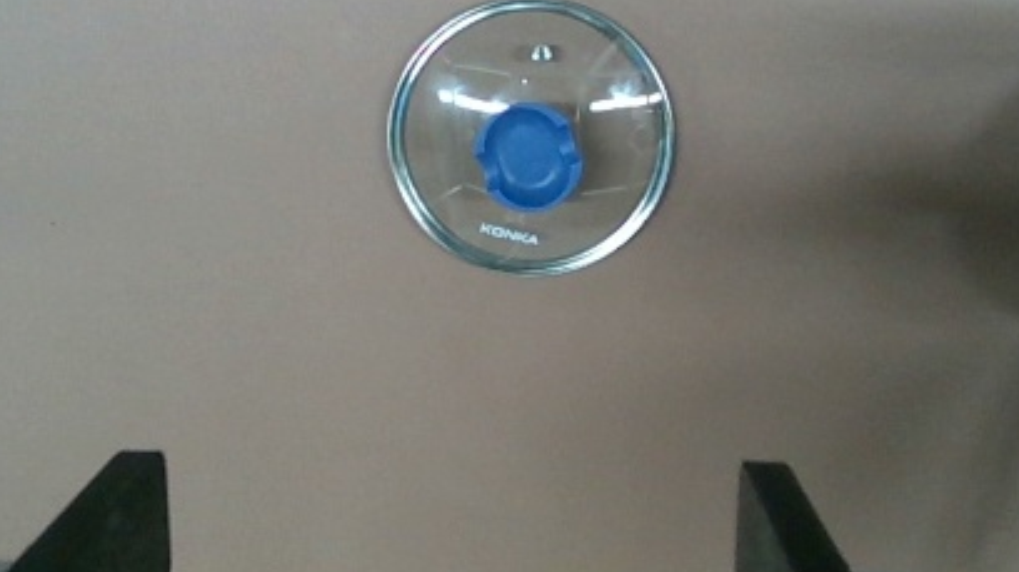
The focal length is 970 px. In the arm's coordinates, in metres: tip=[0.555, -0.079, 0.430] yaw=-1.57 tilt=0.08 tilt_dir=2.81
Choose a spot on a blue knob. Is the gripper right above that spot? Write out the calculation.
Blue knob: pixel (525, 151)
Going straight down, the gripper lands at: (515, 148)
Error right in the picture ≈ 0.006 m
Error up in the picture ≈ -0.001 m
Picture right, in the arm's axes = (cos(yaw), sin(yaw)) = (cos(-1.57), sin(-1.57)) = (0.001, -1.000)
Picture up, in the arm's axes = (-sin(yaw), cos(yaw)) = (1.000, 0.001)
Move = error right * picture right + error up * picture up = 0.006 * (0.001, -1.000) + (-0.001) * (1.000, 0.001) = (-0.001, -0.006) m
New position = tip + move = (0.555, -0.079) + (-0.001, -0.006) = (0.554, -0.085) m
Length of the move = sqrt((-0.001)^2 + (-0.006)^2) = 0.006 m
Lined up (within 0.02 m)? 0.006 < 0.02, so yes
